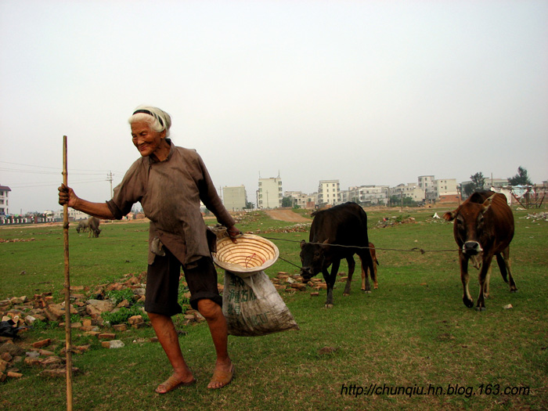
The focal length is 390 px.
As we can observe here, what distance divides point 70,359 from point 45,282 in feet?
28.1

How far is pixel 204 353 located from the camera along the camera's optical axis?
14.4ft

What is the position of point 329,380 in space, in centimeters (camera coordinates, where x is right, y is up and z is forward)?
(49, -156, 352)

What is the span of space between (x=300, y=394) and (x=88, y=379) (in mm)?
2041

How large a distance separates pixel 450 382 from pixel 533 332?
2009 millimetres

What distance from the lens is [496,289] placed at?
734 centimetres

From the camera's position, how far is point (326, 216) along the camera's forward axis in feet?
24.6

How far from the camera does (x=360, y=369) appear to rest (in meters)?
3.76

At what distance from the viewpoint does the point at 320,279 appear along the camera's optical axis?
941 centimetres

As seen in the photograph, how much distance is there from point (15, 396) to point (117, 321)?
284 cm

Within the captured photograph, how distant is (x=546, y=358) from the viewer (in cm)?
384

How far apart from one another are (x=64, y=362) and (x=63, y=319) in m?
2.49

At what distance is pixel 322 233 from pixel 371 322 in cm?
209

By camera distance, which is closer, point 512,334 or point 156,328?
point 156,328

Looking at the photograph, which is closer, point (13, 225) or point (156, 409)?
point (156, 409)

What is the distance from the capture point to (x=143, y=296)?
763cm

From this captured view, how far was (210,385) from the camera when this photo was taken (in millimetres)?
3404

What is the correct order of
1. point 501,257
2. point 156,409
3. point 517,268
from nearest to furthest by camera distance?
point 156,409, point 501,257, point 517,268

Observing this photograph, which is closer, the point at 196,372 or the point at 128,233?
the point at 196,372

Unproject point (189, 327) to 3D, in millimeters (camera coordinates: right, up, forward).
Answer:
(-1283, -1844, 5941)

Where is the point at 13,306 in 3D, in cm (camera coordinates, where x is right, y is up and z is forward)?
(-489, -190, 739)

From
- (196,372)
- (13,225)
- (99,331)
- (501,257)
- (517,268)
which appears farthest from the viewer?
(13,225)

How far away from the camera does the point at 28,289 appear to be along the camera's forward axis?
30.7ft
